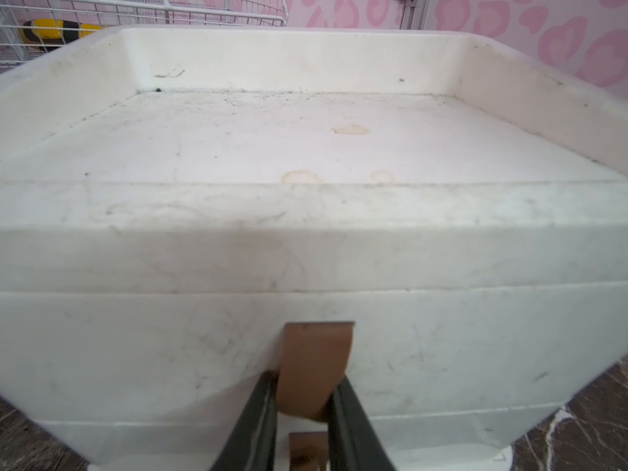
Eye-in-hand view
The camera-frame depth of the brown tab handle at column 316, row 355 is 7.4 centimetres.
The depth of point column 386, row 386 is 9.8 centimetres.
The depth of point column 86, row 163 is 9.2 centimetres.
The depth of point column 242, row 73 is 17.5 centimetres.
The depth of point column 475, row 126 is 15.0 centimetres.
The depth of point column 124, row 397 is 9.1 centimetres.
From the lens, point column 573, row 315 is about 8.4 centimetres away.
